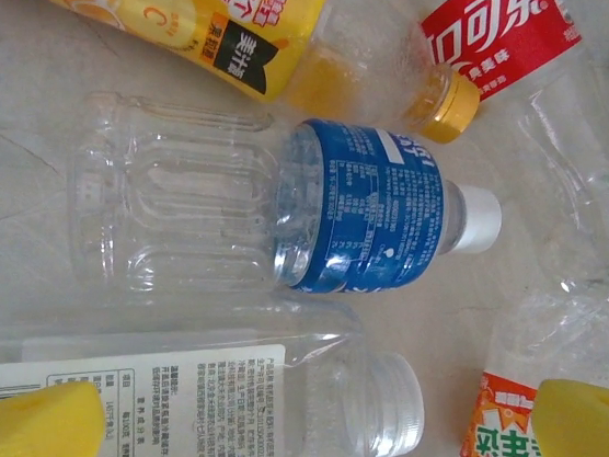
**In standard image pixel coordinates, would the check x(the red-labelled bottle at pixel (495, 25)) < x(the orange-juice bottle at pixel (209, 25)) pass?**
no

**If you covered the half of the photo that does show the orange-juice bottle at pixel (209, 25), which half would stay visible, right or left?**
right

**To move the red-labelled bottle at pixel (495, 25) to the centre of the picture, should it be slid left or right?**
left

